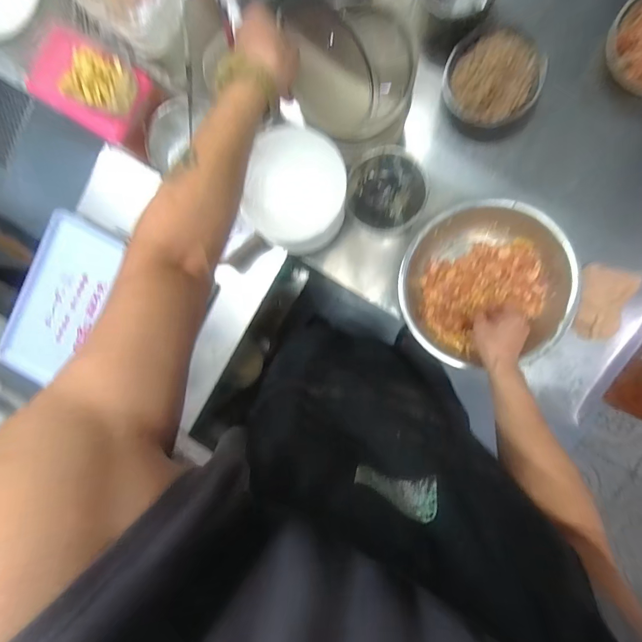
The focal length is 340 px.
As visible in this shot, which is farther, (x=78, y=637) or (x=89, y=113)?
(x=89, y=113)

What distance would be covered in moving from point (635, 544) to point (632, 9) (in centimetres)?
186.6

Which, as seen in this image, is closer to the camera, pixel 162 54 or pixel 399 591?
pixel 399 591

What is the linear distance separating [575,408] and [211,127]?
83.1 cm

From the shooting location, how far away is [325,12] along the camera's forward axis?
21.53 inches

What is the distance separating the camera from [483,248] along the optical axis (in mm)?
697

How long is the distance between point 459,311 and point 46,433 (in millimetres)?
670

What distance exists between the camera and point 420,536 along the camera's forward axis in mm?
243

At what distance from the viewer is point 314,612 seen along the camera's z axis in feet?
0.567

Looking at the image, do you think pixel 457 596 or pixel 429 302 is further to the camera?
pixel 429 302

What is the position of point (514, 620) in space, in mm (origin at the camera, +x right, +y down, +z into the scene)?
(115, 178, 202)

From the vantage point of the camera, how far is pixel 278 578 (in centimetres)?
17.8

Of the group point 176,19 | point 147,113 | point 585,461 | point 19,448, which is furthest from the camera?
point 585,461

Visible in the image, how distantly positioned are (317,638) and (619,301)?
0.770 m

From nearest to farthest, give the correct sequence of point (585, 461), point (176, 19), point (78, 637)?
point (78, 637) → point (176, 19) → point (585, 461)

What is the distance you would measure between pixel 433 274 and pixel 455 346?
0.509ft

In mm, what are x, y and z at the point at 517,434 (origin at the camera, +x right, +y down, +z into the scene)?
(281, 163, 487)

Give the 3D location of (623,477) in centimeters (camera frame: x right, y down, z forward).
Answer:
(126.0, 65.4, 141.8)

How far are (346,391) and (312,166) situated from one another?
400 mm

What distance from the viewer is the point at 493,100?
63.3cm

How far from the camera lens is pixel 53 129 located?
1.641m

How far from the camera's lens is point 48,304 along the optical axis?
66.8 cm

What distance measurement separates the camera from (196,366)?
74.6cm
